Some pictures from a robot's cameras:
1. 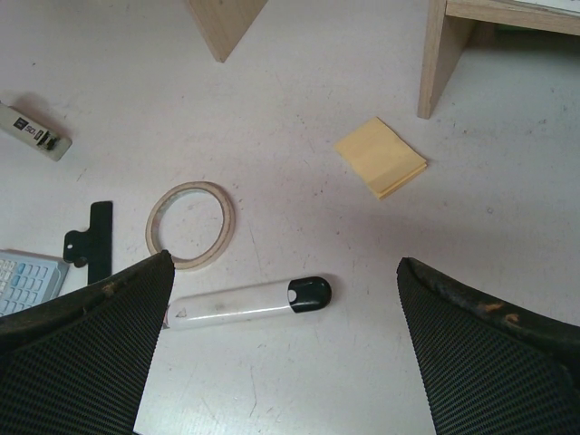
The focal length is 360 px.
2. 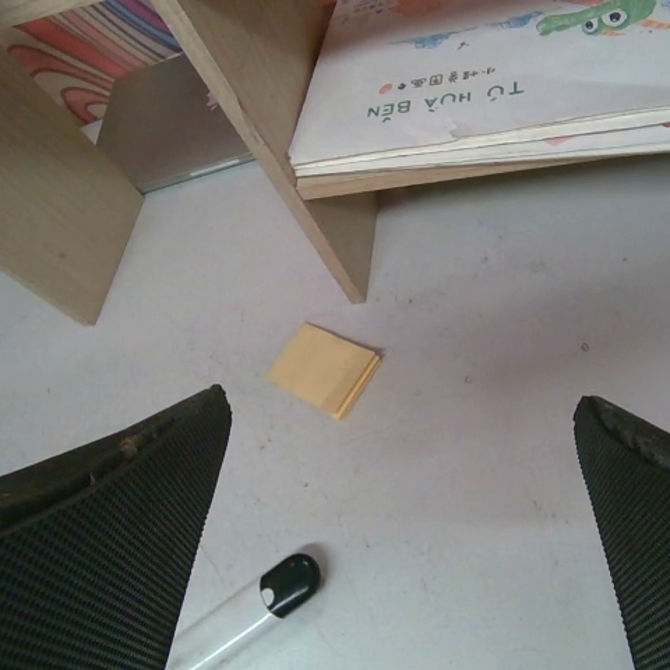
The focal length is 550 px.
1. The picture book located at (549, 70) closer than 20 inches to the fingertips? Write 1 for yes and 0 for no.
1
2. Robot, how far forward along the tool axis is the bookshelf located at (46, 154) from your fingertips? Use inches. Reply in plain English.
Looking down the gripper's axis, the fingertips are behind the bookshelf located at (46, 154) by 12.4 inches.
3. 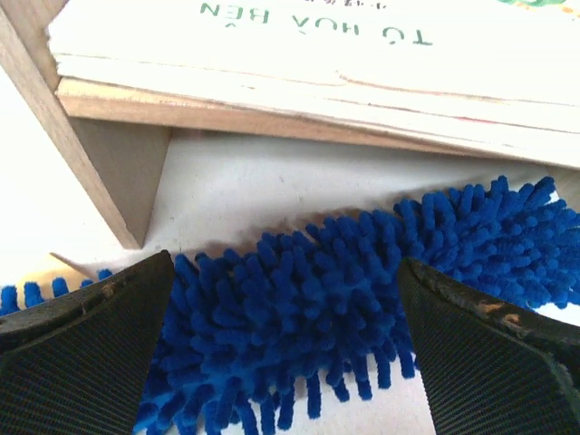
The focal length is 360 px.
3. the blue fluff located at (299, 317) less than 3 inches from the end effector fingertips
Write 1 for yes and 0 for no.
1
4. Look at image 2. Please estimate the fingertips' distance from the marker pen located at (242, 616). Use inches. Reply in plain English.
The marker pen located at (242, 616) sits 9.2 inches from the gripper's fingertips.
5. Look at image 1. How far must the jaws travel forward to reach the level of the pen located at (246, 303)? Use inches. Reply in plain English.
The fingertips would draw even with the pen located at (246, 303) after a forward move of 2.3 inches.
